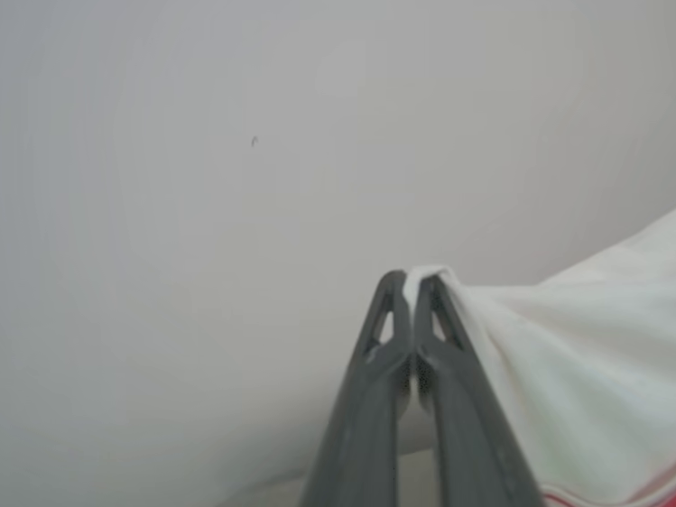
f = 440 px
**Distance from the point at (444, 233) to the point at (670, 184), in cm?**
Approx. 22.1 cm.

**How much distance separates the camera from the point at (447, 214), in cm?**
Approx. 39.4 cm.

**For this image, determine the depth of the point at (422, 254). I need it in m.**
Approx. 0.419 m.

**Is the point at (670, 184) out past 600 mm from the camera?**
No.

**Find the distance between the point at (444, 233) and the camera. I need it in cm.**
Approx. 40.5 cm.

